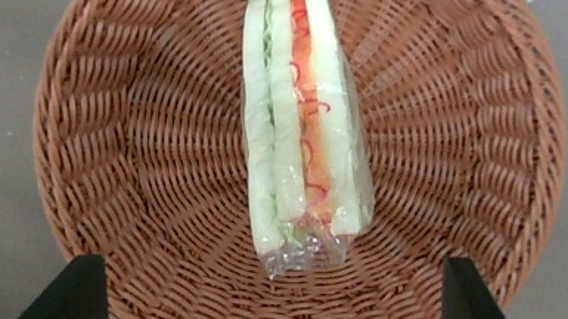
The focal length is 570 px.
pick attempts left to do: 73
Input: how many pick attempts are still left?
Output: there are 73 pick attempts left.
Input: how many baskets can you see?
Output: just one
Input: Sideways, where's the sandwich @ (304,127) compared to the fingertips? Tell me briefly.
Output: Roughly 0.5 cm right for the sandwich @ (304,127).
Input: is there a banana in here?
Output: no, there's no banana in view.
Input: Figure out whether the basket @ (142,166) lies left or right of the hand. Tell me briefly.
Output: Pretty sure it's left.
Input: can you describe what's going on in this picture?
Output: a sandwich in clear wrapping is lying in a round brown woven basket, seen from above. the basket sits on a plain grey surface, and two dark gripper fingers poke in at the bottom corners.
Input: Depth of the sandwich @ (304,127) from the viewer? Tell me briefly.
Output: Roughly 26.3 cm from the viewpoint.
